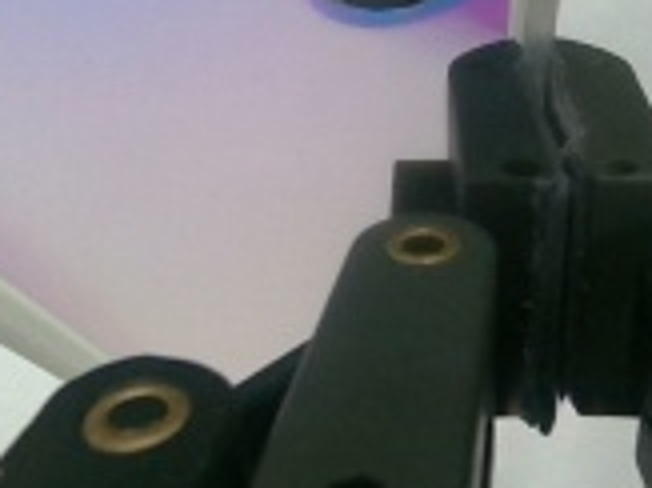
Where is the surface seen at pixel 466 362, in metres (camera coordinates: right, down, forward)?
(0.011, 0.009, 0.066)

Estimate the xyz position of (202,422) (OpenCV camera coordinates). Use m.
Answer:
(-0.009, 0.013, 0.066)

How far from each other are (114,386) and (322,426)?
1.8 cm

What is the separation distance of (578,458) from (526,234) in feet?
0.588

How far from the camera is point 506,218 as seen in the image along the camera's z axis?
3.44 inches

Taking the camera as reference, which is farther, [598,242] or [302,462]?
[598,242]

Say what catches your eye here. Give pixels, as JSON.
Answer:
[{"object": "case", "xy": [62, 90]}]

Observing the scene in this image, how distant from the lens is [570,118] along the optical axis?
0.096 metres

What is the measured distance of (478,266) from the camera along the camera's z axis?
7.7cm

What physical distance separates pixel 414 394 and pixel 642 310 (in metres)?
0.034

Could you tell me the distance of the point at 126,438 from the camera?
0.216ft

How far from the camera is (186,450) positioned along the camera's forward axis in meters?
0.064

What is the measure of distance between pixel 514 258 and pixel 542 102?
2.4 cm

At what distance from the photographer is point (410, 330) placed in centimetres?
7.0

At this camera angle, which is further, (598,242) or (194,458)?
(598,242)

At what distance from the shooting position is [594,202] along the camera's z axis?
8.4cm

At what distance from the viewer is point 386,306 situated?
0.240ft
